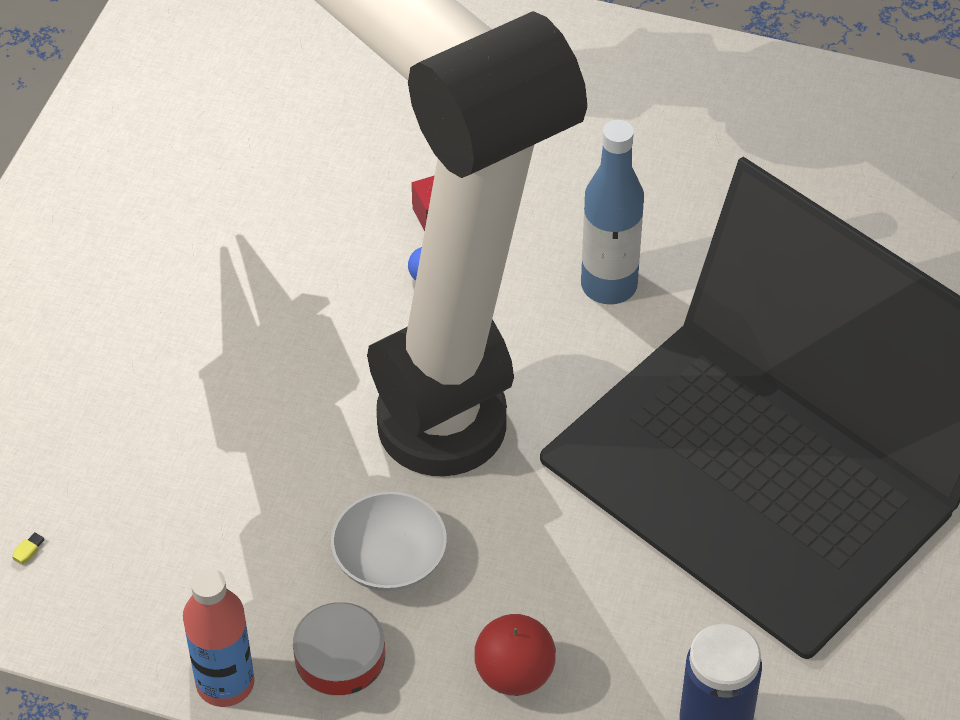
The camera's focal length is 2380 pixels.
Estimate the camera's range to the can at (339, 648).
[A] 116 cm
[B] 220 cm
B
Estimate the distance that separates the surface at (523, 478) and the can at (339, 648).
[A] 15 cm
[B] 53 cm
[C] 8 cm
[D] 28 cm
D
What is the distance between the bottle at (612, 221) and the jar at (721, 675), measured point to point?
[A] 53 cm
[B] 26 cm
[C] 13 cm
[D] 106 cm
A
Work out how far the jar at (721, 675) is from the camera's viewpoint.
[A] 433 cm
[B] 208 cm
B
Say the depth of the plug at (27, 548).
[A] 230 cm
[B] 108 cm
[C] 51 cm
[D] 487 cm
A
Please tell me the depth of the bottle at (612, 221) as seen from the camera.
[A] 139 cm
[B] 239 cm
B
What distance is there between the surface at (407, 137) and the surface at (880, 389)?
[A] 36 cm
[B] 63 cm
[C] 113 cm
B
